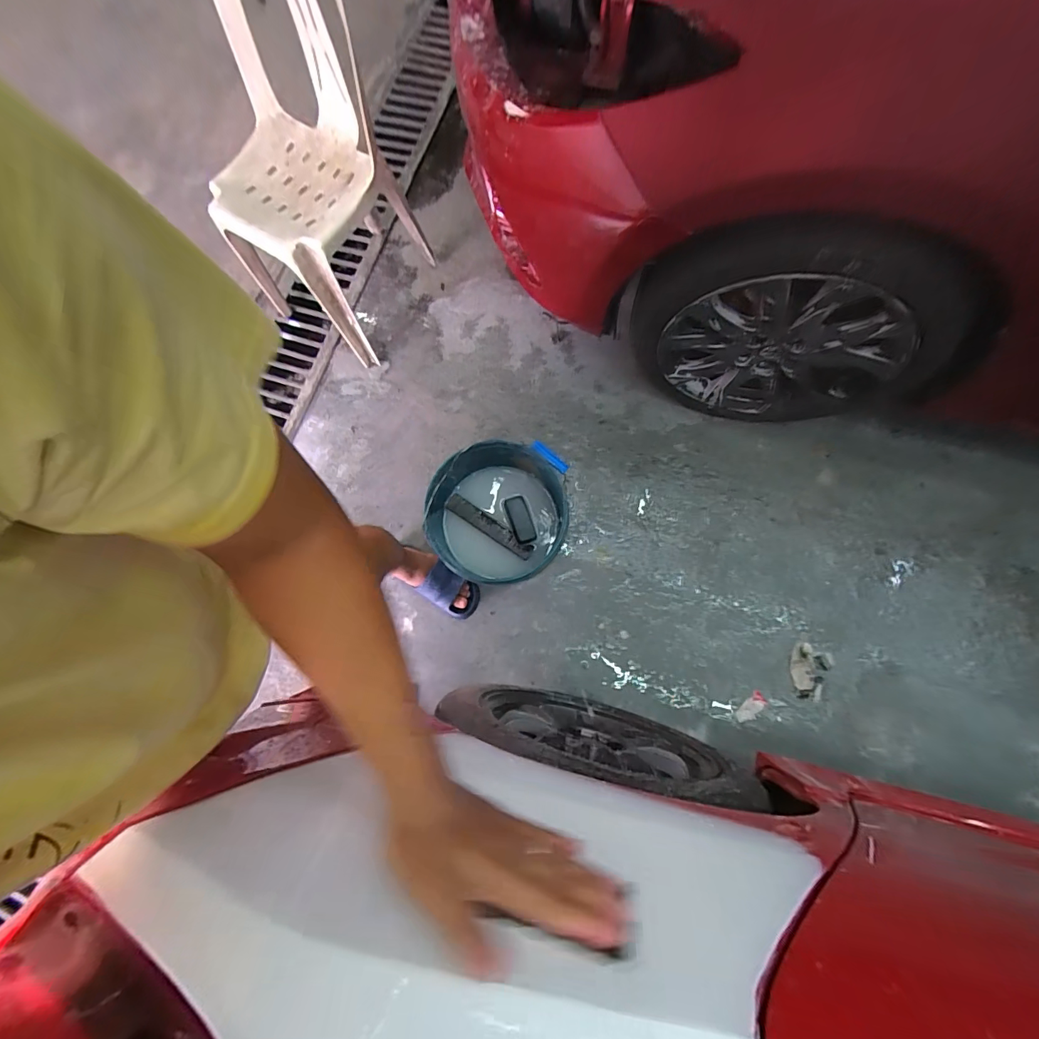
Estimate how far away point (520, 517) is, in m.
1.05
